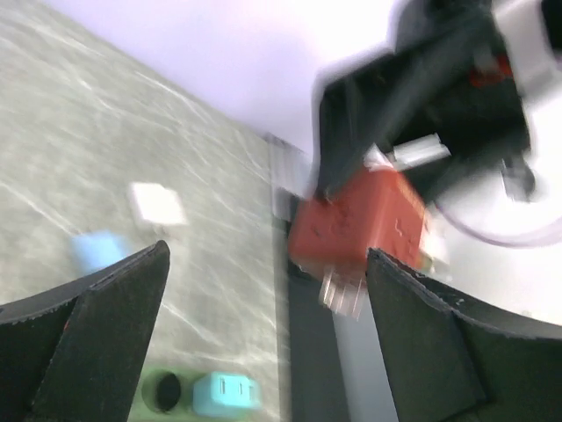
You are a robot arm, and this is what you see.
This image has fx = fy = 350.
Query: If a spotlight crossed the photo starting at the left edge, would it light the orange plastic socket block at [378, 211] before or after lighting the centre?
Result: After
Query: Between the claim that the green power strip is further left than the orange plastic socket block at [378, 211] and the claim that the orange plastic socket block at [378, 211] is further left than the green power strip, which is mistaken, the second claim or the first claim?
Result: The second claim
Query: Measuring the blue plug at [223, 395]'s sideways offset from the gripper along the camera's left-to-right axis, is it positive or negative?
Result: Negative
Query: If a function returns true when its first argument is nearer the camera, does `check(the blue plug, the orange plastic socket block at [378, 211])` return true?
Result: No
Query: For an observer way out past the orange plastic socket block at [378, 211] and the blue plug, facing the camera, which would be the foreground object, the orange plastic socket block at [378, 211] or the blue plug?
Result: The blue plug
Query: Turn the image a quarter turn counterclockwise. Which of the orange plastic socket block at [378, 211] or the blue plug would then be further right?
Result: The blue plug
